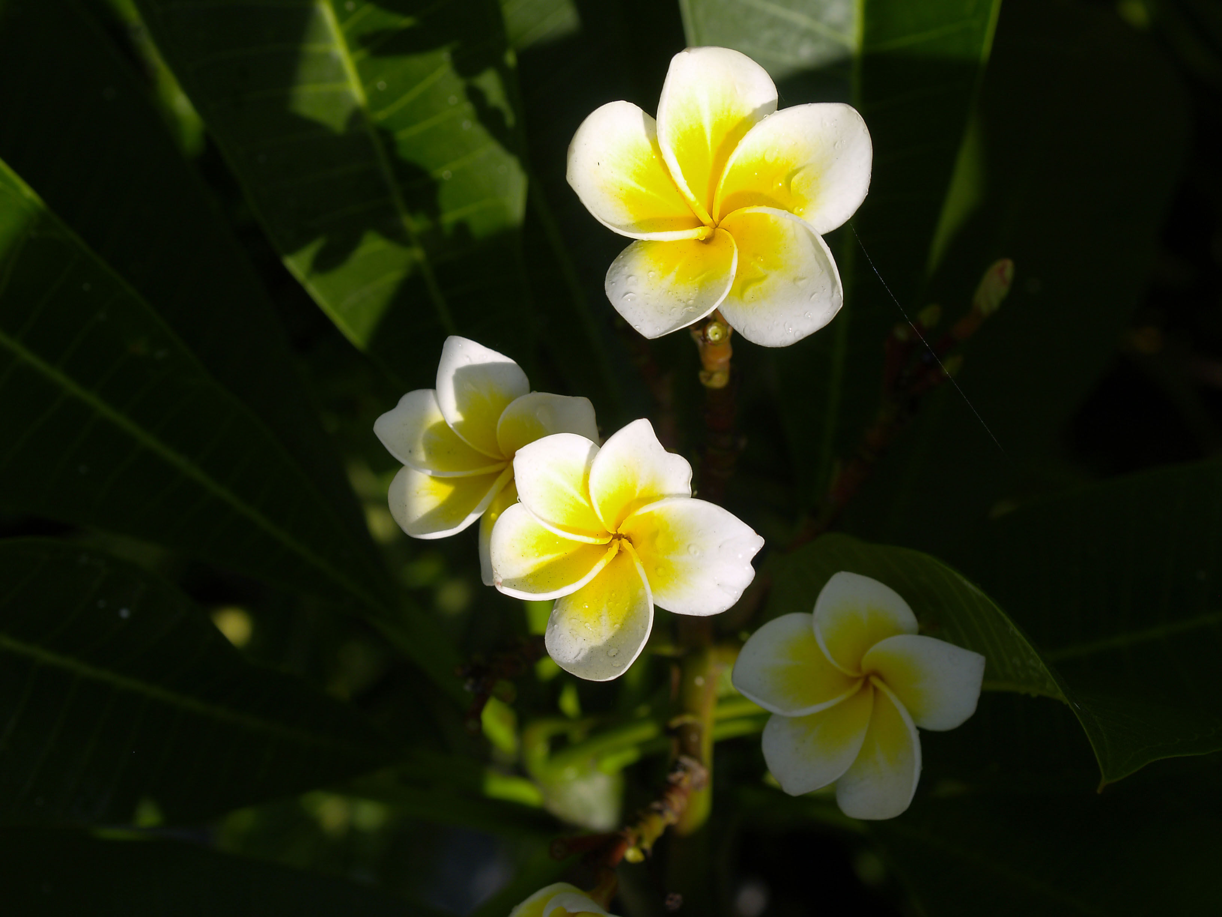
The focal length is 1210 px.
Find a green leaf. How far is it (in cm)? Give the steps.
Location: (926, 601)
Opposite edges: (795, 551), (1063, 689)
Apparent size = sqrt((1063 - 795)^2 + (689 - 551)^2) = 301 px
True size: about 7.5 cm
Distance = focal length * true size / apparent size = 1210 * 7.5 / 301 = 30.1 cm
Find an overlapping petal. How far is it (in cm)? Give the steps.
Location: (709, 116)
Opposite edges: (688, 202), (728, 49)
Apparent size = sqrt((728 - 688)^2 + (202 - 49)^2) = 158 px
True size: about 3.7 cm
Distance = focal length * true size / apparent size = 1210 * 3.7 / 158 = 28.3 cm
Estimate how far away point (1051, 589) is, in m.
0.389
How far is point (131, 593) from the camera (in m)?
0.375
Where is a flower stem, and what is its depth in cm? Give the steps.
Location: (715, 405)
Opposite edges: (715, 312), (717, 503)
Apparent size = sqrt((717 - 715)^2 + (503 - 312)^2) = 191 px
True size: about 4.7 cm
Distance = focal length * true size / apparent size = 1210 * 4.7 / 191 = 29.8 cm
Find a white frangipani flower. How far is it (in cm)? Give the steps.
Location: (722, 199)
Opposite edges: (607, 104), (842, 297)
Apparent size = sqrt((842 - 607)^2 + (297 - 104)^2) = 304 px
True size: about 7.0 cm
Distance = focal length * true size / apparent size = 1210 * 7.0 / 304 = 27.9 cm
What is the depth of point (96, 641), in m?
0.369
